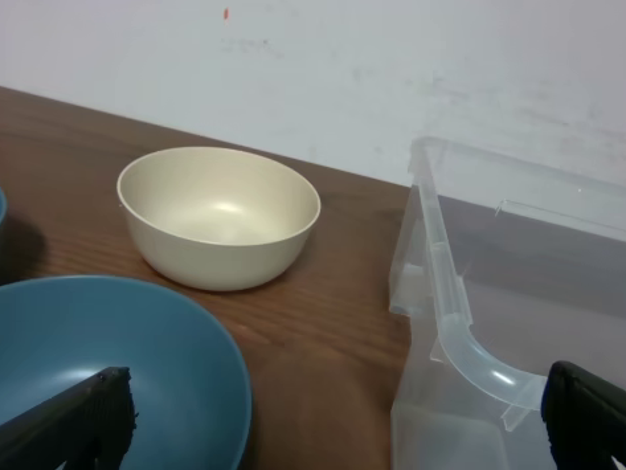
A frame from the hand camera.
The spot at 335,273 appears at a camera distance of 408 millimeters.
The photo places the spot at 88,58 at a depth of 583 millimeters.
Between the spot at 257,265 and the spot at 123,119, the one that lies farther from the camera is the spot at 123,119.
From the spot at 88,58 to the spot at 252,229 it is 365 millimeters.
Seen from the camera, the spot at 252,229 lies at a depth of 434 millimeters.
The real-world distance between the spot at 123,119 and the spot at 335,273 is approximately 398 millimeters.
